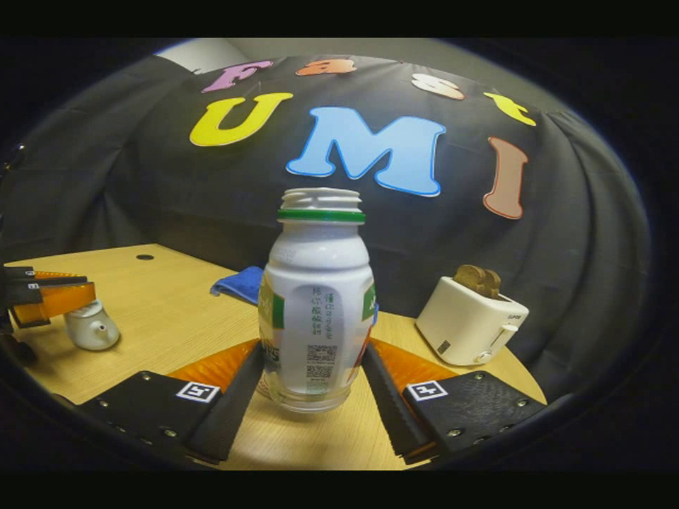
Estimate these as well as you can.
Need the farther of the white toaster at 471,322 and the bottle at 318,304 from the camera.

white toaster

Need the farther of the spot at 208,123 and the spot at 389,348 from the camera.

spot at 208,123

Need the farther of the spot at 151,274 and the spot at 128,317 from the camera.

spot at 151,274

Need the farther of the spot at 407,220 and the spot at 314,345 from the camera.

spot at 407,220

